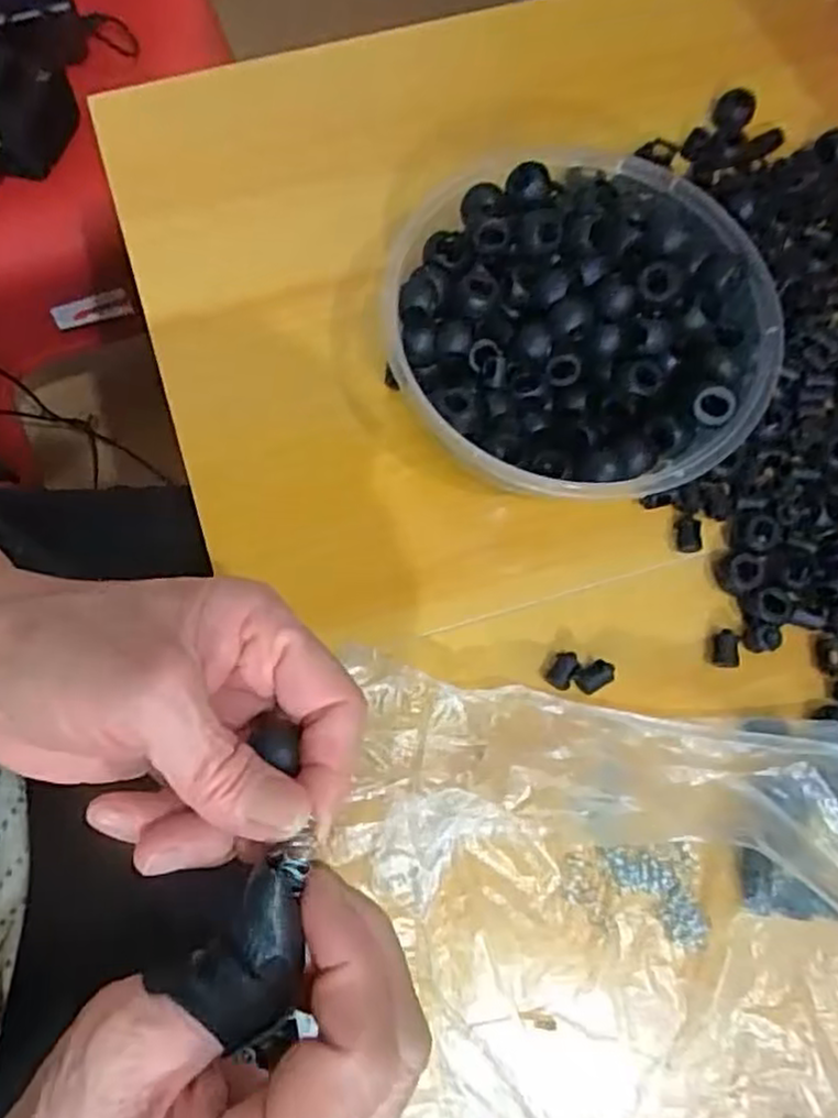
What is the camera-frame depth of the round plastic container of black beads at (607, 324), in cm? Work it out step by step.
Edge pixels: (383, 319), (783, 319)
Actual span across the view ≈ 15.9 cm
Apparent span = 783 - 383 = 400 px
Focal length ≈ 780 px
Distance = focal length * actual span / apparent span = 780 * 15.9 / 400 = 31.0 cm
